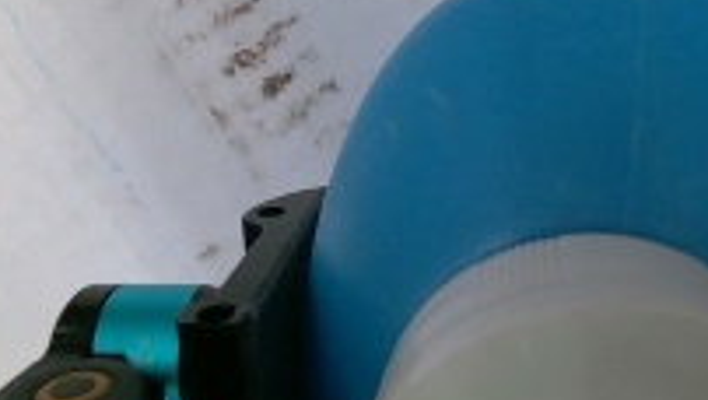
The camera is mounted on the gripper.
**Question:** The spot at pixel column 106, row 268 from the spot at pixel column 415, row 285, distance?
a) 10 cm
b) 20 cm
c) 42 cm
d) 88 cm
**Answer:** b

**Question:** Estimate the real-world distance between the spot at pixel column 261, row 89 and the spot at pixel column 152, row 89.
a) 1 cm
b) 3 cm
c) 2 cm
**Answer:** b

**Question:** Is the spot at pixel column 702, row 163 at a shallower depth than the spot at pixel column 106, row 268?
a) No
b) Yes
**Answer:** b

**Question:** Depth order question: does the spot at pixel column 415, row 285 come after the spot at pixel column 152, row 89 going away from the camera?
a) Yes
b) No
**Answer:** b

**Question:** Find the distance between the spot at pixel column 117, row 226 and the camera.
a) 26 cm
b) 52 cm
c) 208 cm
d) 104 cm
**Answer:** a

